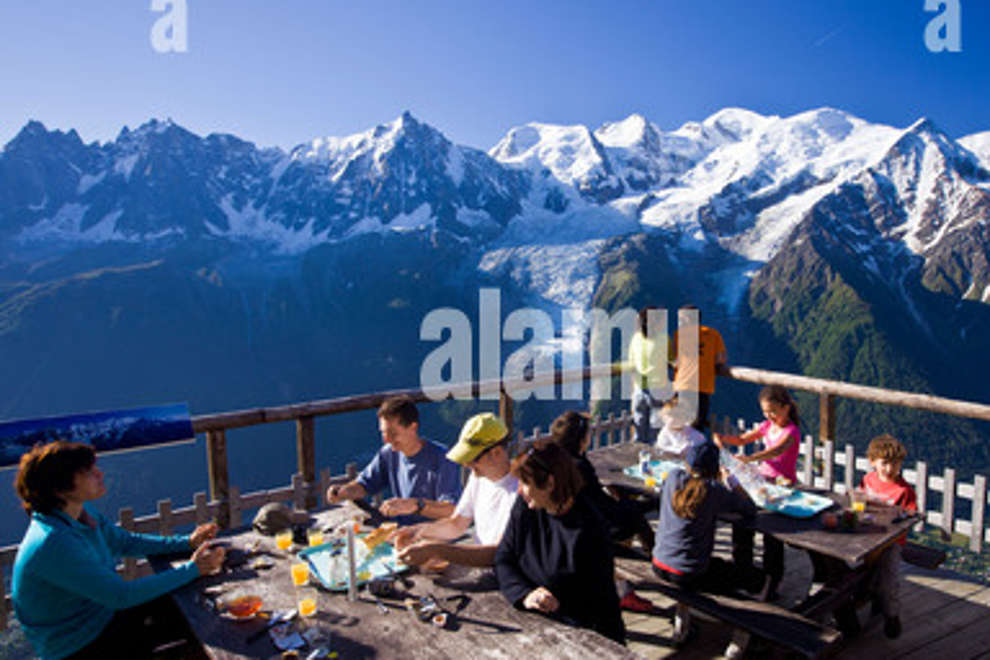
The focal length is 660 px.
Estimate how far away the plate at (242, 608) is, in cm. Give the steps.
Endpoints: (224, 611), (263, 604)
Actual span ~ 17.0 cm
Span in pixels = sqrt((263 - 224)**2 + (611 - 604)**2) = 40 px
Depth = focal length * actual span / span in pixels = 660 * 17.0 / 40 = 280.5 cm
